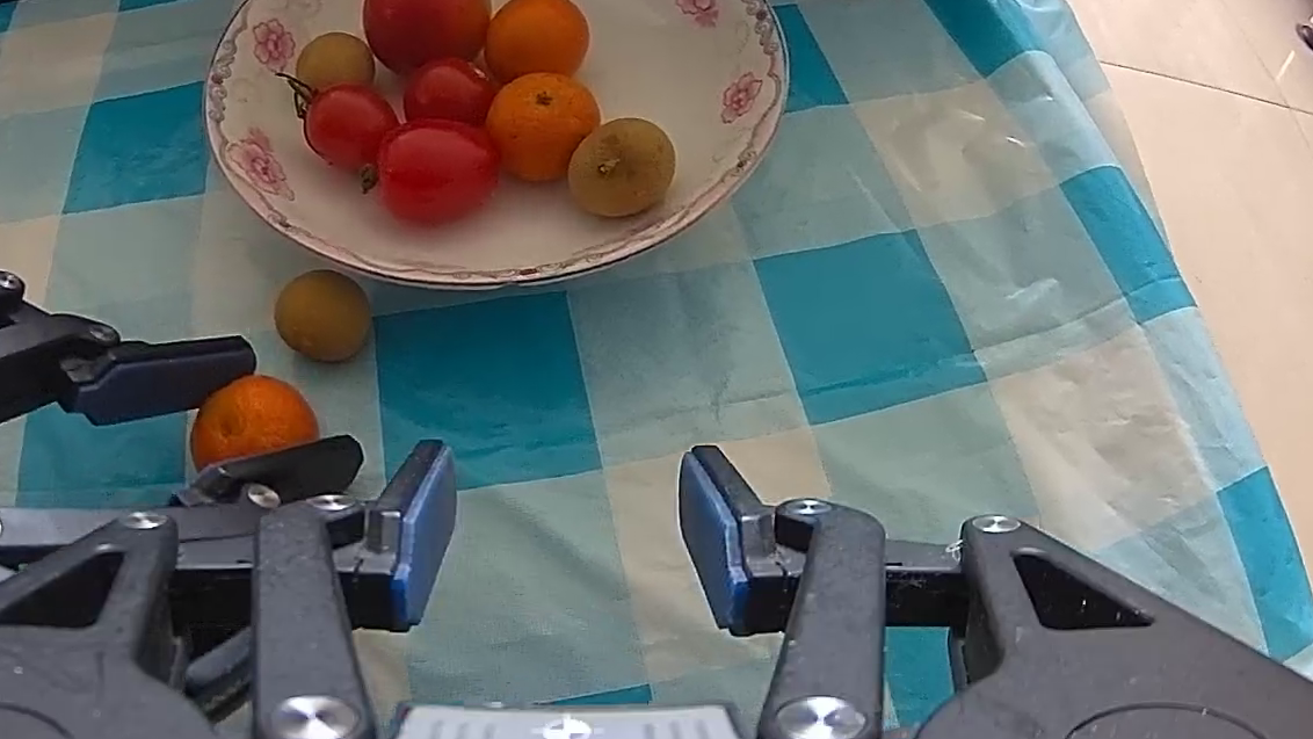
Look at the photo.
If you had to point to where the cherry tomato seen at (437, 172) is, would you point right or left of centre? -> left
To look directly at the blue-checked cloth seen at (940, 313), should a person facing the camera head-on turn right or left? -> left
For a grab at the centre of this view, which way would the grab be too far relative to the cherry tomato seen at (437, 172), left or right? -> right
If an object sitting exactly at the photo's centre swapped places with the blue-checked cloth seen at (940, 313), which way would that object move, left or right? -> right
